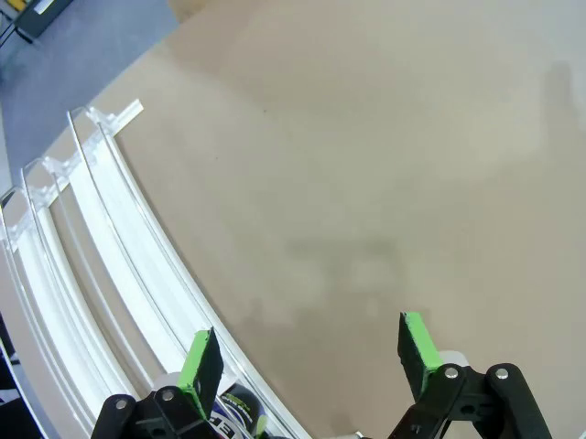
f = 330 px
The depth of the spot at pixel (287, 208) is 253 millimeters.
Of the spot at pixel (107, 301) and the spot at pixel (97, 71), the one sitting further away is the spot at pixel (97, 71).
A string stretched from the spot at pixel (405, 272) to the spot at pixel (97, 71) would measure 1278 millimeters.
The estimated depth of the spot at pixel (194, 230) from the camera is 261 millimeters.
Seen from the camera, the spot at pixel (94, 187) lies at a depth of 278 millimeters.
